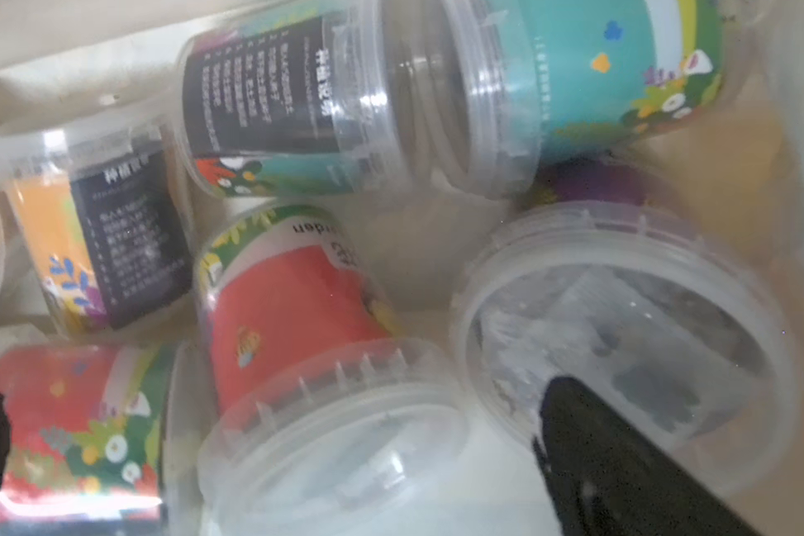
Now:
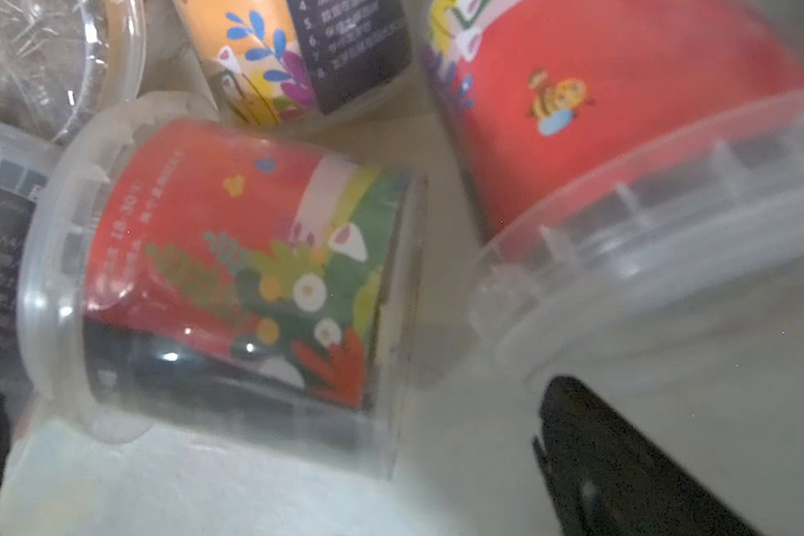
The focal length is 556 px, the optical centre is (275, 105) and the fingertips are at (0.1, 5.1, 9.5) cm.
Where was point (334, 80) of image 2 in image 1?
[125, 304]
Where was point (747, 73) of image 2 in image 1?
[335, 329]
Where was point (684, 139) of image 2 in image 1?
[294, 372]
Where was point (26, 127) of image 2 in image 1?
out of view
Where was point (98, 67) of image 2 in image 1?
out of view
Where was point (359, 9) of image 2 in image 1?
[144, 257]
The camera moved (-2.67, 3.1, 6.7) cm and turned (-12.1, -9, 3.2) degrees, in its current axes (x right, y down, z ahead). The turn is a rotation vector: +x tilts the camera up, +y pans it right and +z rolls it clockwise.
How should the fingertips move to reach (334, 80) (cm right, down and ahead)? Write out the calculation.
In image 1: (125, 304)
Lens distortion: small, but non-square pixels can throw off triangulation
Depth by eye ≈ 12.7 cm
Right of the camera = (x - centre x) · depth / focal length = (334 - 275) · 12.7 / 556 = 1.3 cm
Down from the camera = (y - centre y) · depth / focal length = (80 - 105) · 12.7 / 556 = -0.6 cm
Offset = (right, down, depth) - fingertips = (1.3, -0.6, 12.7) - (0.1, 5.1, 9.5) = (1.2, -5.7, 3.2) cm
Is that point where the fingertips would close? no
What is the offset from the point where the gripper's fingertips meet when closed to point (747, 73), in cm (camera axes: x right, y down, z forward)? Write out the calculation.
In image 1: (335, 329)
Lens distortion: small
Without the rotation = (335, 329) rotated by (12.1, 9, -3.2) degrees = (429, 200)
Disparity in x = 429 - 747 = -318 px
Pixels from centre = 429 - 275 = 154 px
Depth = (focal length · move right - pixels from centre · move ahead) / disparity = (556 · (-2.67) - 154 · 6.7) / (-318) = (-1484.52 - 1031.8) / (-318) = -2516.32 / (-318) = 7.9 cm
Right of the camera = (x - centre x) · depth / focal length = (747 - 275) · 7.9 / 556 = 6.7 cm
Down from the camera = (y - centre y) · depth / focal length = (73 - 105) · 7.9 / 556 = -0.5 cm
Offset = (right, down, depth) - fingertips = (6.7, -0.5, 7.9) - (0.1, 5.1, 9.5) = (6.6, -5.6, -1.6) cm
Is that point where the fingertips would close? no
